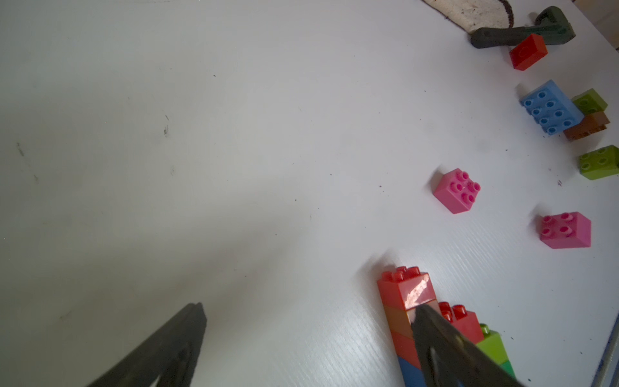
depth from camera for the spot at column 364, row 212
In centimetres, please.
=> 21.3 cm
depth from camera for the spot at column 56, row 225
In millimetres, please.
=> 155 mm
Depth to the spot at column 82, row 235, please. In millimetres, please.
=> 156 mm
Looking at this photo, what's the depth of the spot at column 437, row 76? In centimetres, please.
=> 29.1 cm
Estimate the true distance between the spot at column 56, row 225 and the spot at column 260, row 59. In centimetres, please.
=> 21.7 cm
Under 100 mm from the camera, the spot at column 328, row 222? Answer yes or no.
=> No
